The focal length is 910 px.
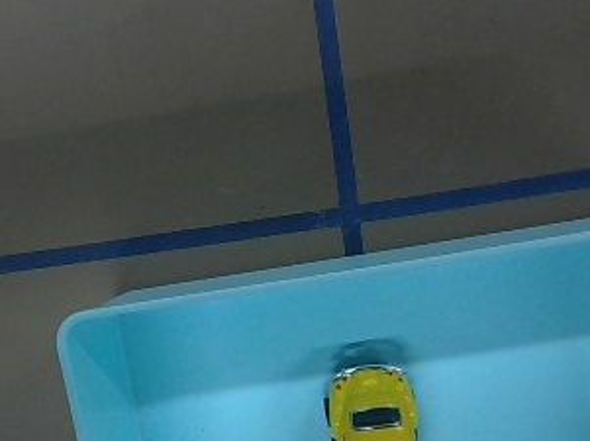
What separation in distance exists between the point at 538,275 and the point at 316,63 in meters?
0.163

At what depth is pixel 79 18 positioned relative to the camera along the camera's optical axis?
0.483 m

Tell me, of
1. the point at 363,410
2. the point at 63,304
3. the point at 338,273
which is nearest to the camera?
the point at 338,273

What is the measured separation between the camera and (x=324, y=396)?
0.500m

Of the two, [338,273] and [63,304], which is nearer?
[338,273]

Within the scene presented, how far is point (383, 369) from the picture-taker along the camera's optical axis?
48.3cm

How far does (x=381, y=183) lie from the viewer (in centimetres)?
49.5

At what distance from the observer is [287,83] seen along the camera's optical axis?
489 millimetres

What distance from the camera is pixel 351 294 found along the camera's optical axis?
49.7 centimetres

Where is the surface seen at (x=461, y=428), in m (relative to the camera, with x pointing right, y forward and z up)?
(0.092, 0.505, -0.115)

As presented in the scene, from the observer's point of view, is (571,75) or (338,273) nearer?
(338,273)

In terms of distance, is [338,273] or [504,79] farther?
[504,79]

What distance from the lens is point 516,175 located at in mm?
496

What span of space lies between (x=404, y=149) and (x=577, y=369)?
0.151m

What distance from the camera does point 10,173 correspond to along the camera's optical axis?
19.26 inches

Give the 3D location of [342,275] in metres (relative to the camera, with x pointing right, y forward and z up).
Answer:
(0.022, 0.427, -0.026)

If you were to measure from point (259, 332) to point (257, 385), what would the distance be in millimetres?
30

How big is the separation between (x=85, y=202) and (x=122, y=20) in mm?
99

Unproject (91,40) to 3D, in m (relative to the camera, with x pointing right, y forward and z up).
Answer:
(-0.109, 0.484, 0.096)

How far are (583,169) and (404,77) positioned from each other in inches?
4.15

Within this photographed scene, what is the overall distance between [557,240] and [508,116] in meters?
0.094

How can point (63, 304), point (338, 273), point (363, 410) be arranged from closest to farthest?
point (338, 273) < point (363, 410) < point (63, 304)

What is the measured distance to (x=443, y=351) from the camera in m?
0.501
